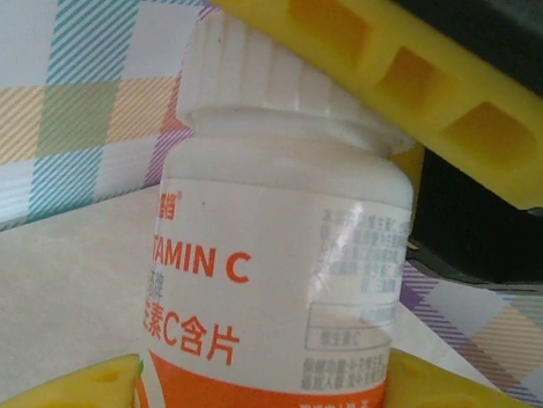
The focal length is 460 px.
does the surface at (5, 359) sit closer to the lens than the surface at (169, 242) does no
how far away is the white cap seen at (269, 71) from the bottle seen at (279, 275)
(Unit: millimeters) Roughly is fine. Roughly 31 mm in a straight line.
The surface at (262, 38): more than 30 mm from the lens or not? yes
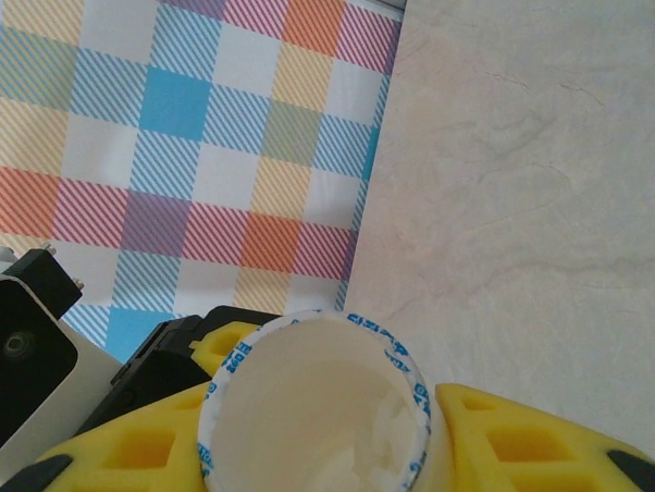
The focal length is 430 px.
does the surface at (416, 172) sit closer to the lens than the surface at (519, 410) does no
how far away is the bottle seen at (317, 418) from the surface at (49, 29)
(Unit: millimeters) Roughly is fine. Roughly 672 mm in a straight line.
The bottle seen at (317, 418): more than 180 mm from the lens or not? no
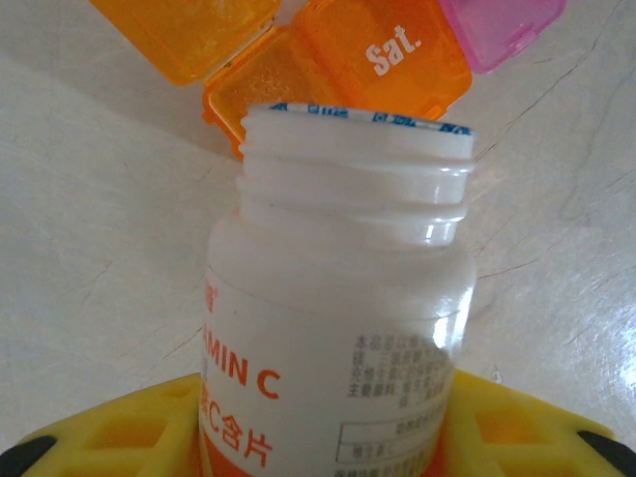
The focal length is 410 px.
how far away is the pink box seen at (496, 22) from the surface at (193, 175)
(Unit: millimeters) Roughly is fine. Roughly 86 mm in a straight line.
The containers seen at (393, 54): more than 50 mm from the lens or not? yes
